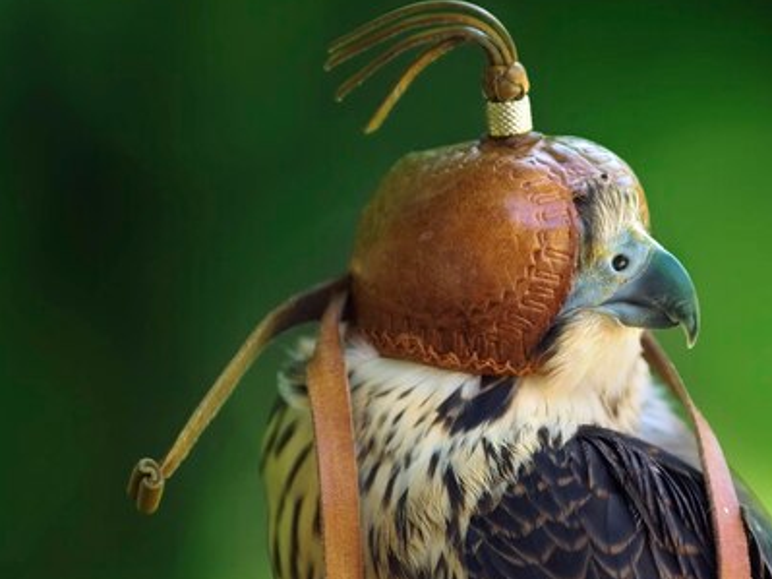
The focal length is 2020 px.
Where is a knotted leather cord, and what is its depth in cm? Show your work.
Position in the image: (223, 390)
Edges: (132, 498), (343, 275)
Size in pixels = √((343 − 132)² + (498 − 275)²) = 307 px
Real size ≈ 6.1 cm
Distance from the camera = focal length × real size ÷ size in pixels = 2020 × 6.1 ÷ 307 = 40.1 cm
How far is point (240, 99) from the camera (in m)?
0.512
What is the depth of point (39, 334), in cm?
48.7
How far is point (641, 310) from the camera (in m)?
0.394
